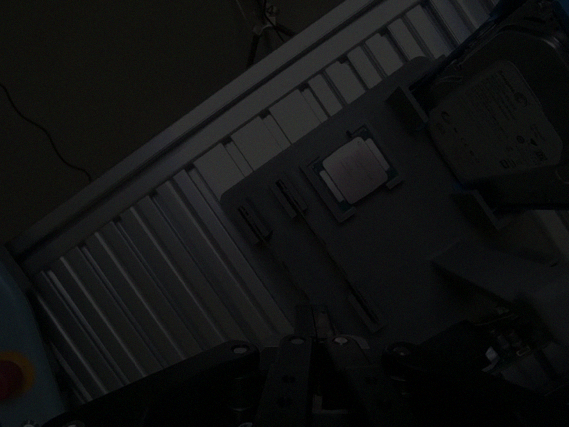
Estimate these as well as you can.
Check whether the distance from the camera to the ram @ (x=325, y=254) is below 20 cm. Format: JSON {"value": false}
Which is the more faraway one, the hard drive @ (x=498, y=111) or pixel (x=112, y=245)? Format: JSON {"value": "pixel (x=112, y=245)"}
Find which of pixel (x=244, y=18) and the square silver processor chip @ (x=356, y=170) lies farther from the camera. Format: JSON {"value": "pixel (x=244, y=18)"}
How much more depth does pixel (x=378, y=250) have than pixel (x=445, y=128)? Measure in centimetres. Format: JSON {"value_cm": 4}
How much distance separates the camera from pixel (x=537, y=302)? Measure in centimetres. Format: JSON {"value_cm": 15}
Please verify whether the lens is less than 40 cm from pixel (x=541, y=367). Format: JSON {"value": true}
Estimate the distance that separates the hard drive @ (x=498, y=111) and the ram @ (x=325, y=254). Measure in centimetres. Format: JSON {"value_cm": 16}
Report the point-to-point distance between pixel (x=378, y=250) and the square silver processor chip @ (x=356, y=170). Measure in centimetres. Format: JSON {"value_cm": 7}
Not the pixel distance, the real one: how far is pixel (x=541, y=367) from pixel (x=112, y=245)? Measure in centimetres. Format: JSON {"value_cm": 39}
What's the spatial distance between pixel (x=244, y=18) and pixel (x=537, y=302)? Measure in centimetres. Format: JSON {"value_cm": 122}
